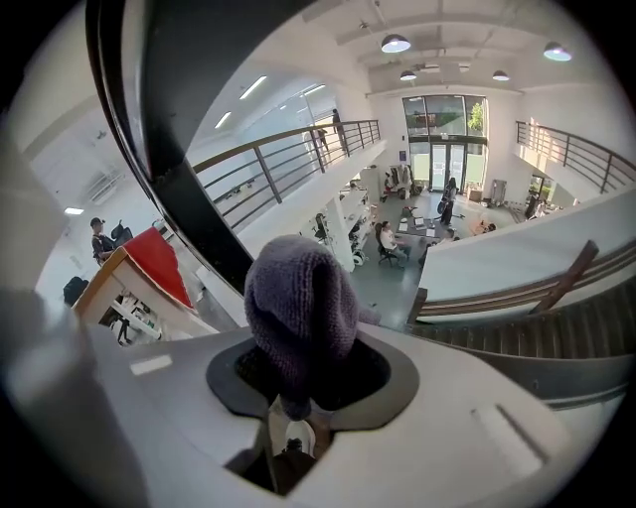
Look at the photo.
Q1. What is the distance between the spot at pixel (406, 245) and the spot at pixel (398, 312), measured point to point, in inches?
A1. 65.4 in

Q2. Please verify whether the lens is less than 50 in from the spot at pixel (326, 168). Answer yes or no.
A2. no

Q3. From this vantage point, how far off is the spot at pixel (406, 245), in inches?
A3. 135.7 in

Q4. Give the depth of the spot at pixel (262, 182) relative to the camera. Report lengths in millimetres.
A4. 1761 mm

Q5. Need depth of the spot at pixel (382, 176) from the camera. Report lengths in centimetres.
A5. 597.5 cm

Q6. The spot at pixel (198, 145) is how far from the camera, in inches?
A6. 162.0 in

